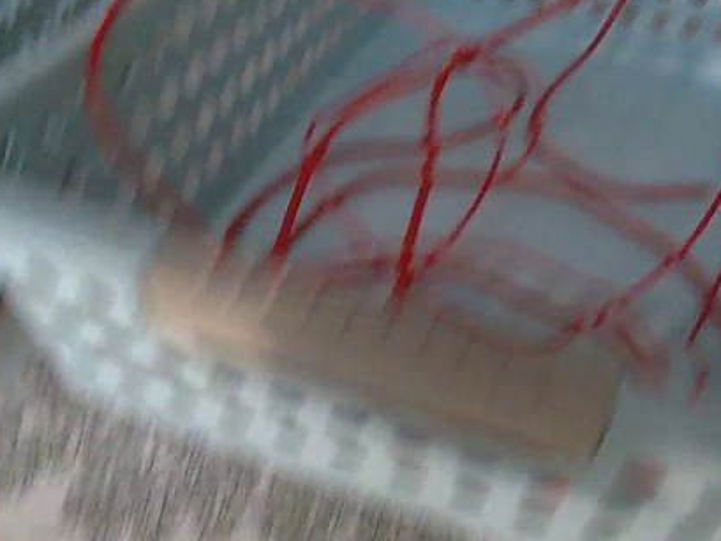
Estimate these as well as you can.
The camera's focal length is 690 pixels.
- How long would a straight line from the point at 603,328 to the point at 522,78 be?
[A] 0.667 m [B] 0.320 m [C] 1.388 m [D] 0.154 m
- D
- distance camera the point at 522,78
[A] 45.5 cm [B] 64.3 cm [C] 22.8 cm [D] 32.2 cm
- D
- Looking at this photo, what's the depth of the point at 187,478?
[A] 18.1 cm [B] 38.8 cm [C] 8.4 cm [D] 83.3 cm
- A
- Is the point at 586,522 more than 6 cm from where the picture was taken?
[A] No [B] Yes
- B
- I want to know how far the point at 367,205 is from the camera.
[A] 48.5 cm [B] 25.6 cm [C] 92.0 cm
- B
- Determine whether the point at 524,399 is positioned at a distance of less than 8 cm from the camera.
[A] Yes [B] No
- B
